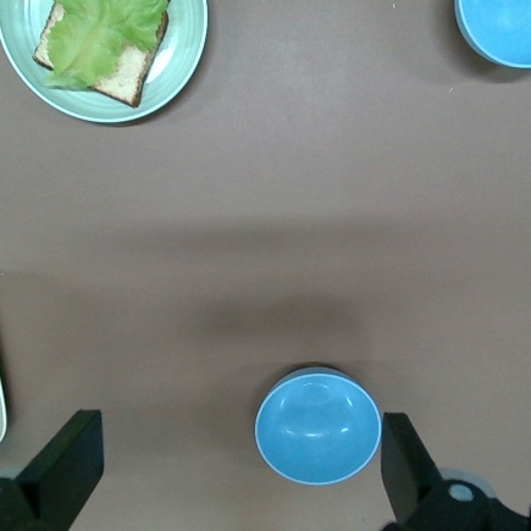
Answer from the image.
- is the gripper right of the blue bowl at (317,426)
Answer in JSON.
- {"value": false}
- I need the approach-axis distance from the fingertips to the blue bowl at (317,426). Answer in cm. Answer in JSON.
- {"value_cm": 37.0}
